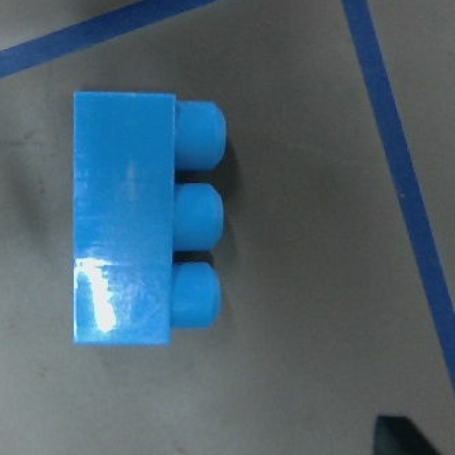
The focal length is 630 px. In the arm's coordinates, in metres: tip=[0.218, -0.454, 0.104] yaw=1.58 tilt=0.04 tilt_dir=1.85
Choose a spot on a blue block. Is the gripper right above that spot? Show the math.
Blue block: at (135, 216)
Spot straight below the gripper: (161, 333)
Gap right in the picture ≈ -0.009 m
Gap up in the picture ≈ 0.045 m
Picture right, in the arm's axes = (cos(yaw), sin(yaw)) = (cos(1.58), sin(1.58)) = (-0.009, 1.000)
Picture up, in the arm's axes = (-sin(yaw), cos(yaw)) = (-1.000, -0.009)
Move = gap right × picture right + gap up × picture up = -0.009 × (-0.009, 1.000) + 0.045 × (-1.000, -0.009) = (-0.045, -0.009) m
Target = tip + move = (0.218, -0.454) + (-0.045, -0.009) = (0.173, -0.463) m
Distance to move = √((-0.045)² + (-0.009)²) = 0.046 m
Lined up (within 0.02 m)? 0.046 ≥ 0.02, so no
